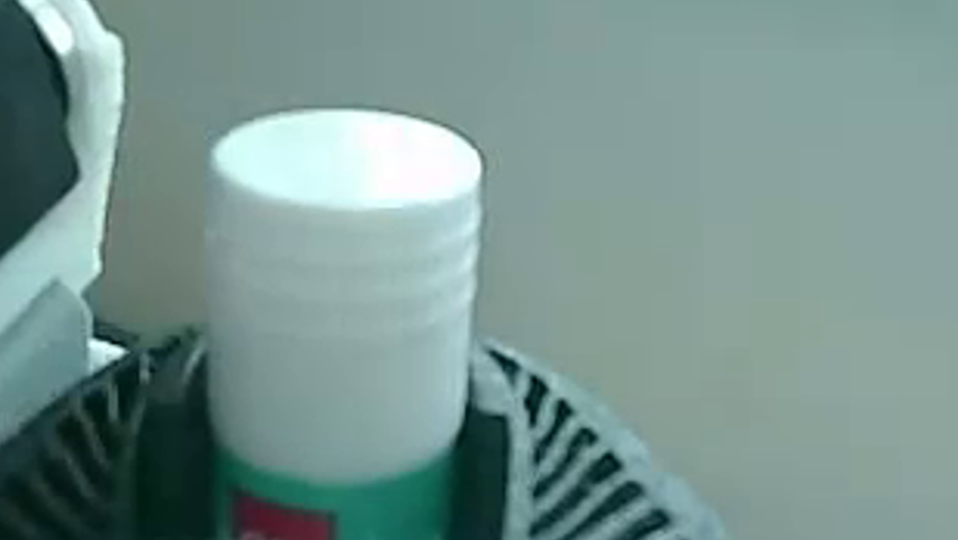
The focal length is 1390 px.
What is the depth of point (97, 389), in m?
0.12
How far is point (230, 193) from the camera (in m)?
0.11
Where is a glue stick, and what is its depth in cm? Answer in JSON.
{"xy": [342, 209], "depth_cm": 10.4}
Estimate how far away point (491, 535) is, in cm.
11.5
